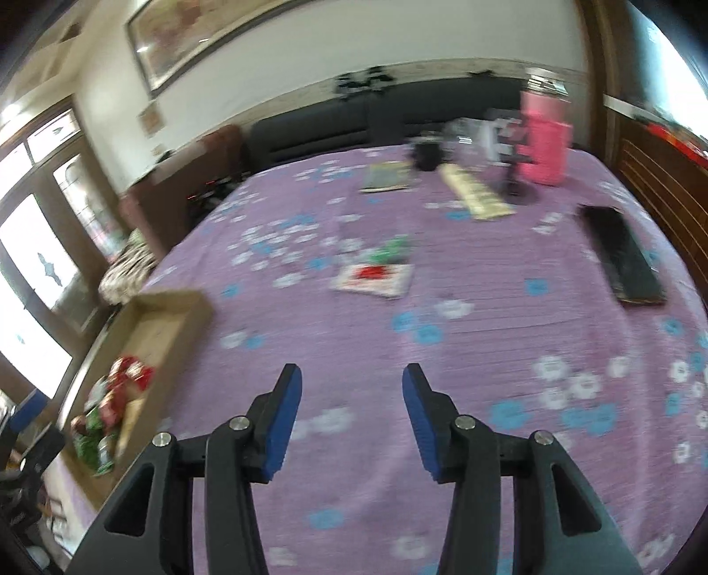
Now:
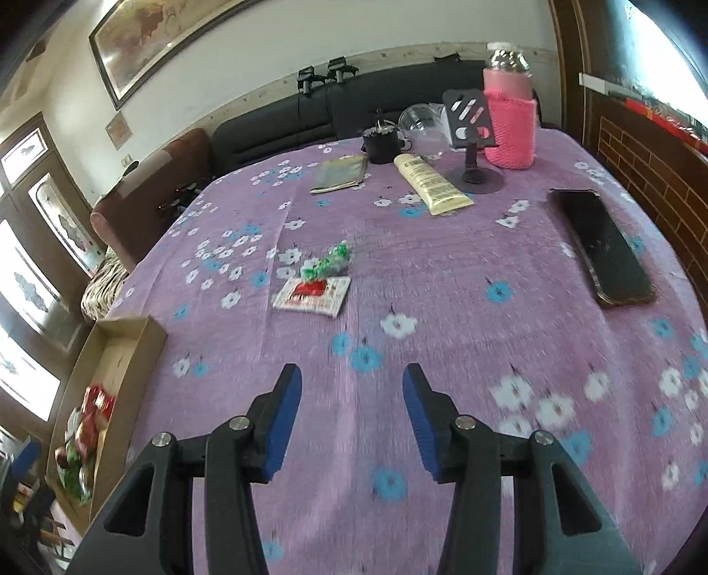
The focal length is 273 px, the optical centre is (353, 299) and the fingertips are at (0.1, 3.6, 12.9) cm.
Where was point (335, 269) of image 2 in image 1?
[394, 258]
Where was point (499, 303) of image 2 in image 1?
[537, 296]
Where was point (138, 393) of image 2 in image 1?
[179, 364]
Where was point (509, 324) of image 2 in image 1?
[545, 313]
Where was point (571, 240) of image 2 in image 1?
[596, 248]
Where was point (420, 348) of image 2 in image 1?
[472, 329]
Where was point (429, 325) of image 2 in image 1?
[479, 310]
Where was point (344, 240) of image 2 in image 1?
[398, 235]
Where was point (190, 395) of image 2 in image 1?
[241, 368]
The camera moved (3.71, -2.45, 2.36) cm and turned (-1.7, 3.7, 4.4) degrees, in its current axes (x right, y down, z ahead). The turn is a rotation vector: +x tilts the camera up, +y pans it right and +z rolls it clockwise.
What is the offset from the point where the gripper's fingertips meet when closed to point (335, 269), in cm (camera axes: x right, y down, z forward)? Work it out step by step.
Match in image 1: (394, 258)
Lens distortion: small
With the camera's turn undone = (394, 258) rotated by (1.7, -3.7, -4.4) degrees = (373, 248)
Parallax in x = 373 - 335 = 38 px
Pixels from centre = 373 - 353 = 20 px
Depth = (focal length * move right - pixels from centre * move ahead) / parallax = (273 * 3.71 - 20 * 2.36) / 38 = (1012.83 - 47.2) / 38 = 965.63 / 38 = 25.4 cm
Right of the camera = (x - centre x) * depth / focal length = (335 - 353) * 25.4 / 273 = -1.7 cm
Down from the camera = (y - centre y) * depth / focal length = (269 - 299) * 25.4 / 273 = -2.8 cm
Offset = (right, down, depth) - fingertips = (-1.7, -2.8, 25.4) - (0.1, 3.6, 12.9) = (-1.8, -6.4, 12.5) cm
Would the fingertips close on that exact spot? no
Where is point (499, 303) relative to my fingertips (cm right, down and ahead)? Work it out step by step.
Match in image 1: (537, 296)
Lens distortion: too large to triangulate
Depth ~ 19.1 cm
Right of the camera ~ 11.4 cm
Down from the camera ~ 0.3 cm
Offset = (right, down, depth) - fingertips = (11.4, 0.3, 19.1) - (0.1, 3.6, 12.9) = (11.3, -3.3, 6.2) cm
Would the fingertips close on that exact spot? no
